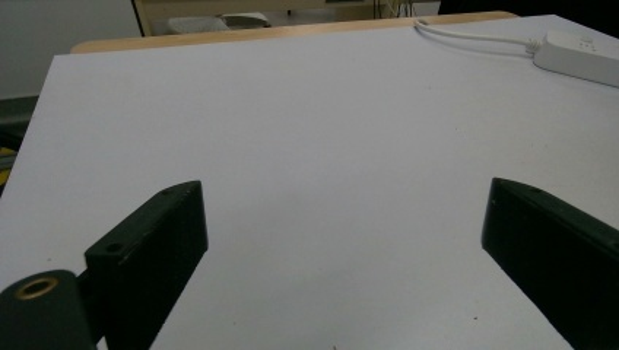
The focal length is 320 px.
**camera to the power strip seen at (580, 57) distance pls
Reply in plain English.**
Somewhere near 38.3 cm.

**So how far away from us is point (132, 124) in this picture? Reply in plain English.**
That's 26.8 cm.

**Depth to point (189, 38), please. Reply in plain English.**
That's 44.5 cm.

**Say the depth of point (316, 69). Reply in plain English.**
36.3 cm from the camera.

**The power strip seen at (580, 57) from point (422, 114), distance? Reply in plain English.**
approx 24.8 cm

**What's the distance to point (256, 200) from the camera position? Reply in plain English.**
Roughly 21.6 cm.

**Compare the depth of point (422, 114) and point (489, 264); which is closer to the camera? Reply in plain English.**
Point (489, 264) is in front.

